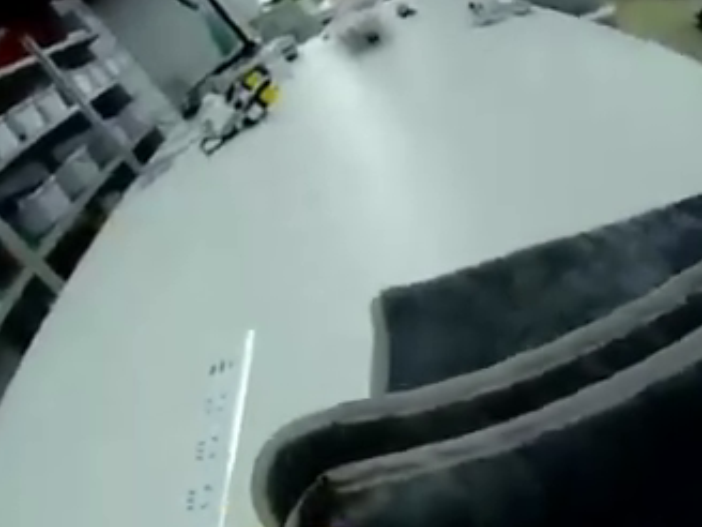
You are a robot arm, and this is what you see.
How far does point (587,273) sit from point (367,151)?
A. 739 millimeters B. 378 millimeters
B.
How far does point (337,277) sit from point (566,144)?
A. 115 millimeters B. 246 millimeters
B.
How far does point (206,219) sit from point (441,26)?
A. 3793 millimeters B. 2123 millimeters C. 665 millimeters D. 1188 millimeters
C.
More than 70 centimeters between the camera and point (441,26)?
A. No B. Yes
B.
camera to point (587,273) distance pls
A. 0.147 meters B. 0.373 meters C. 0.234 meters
C.
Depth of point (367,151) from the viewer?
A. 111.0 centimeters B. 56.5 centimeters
B.
